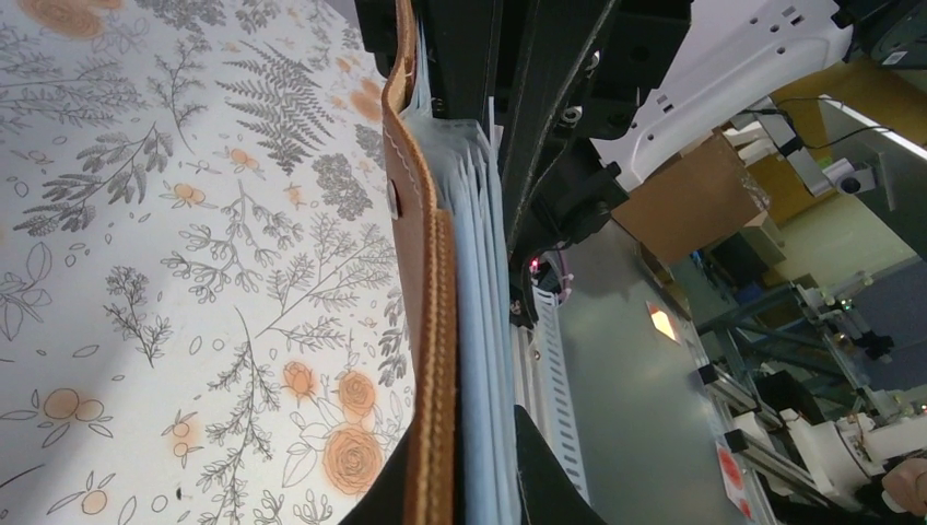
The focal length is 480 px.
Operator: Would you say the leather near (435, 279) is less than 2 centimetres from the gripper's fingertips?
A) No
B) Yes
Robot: A
